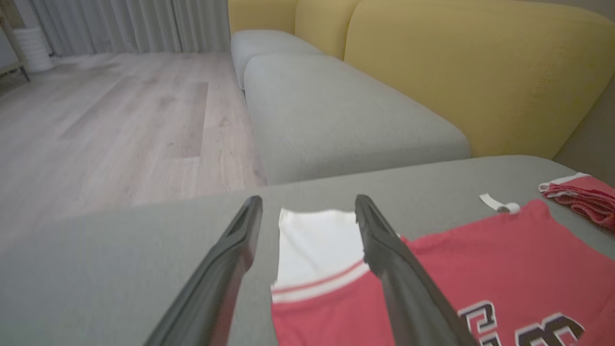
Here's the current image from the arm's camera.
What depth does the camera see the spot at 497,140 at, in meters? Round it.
0.65 meters
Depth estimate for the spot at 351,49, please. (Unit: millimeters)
1332 millimeters
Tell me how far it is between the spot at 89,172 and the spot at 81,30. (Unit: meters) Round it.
2.87 meters
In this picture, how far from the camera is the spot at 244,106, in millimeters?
1591 millimeters
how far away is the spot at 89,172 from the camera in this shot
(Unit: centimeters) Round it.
95 centimeters
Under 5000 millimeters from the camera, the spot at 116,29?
yes
